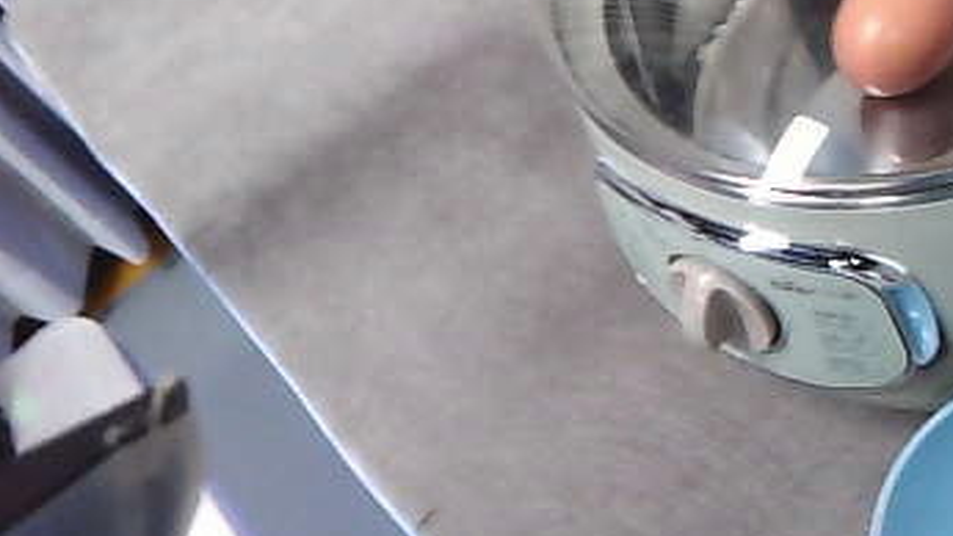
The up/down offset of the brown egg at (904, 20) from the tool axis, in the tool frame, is 0.032 meters down.
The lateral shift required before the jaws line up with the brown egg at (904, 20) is 0.091 meters to the right.
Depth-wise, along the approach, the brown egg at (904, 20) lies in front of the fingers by 0.297 meters.
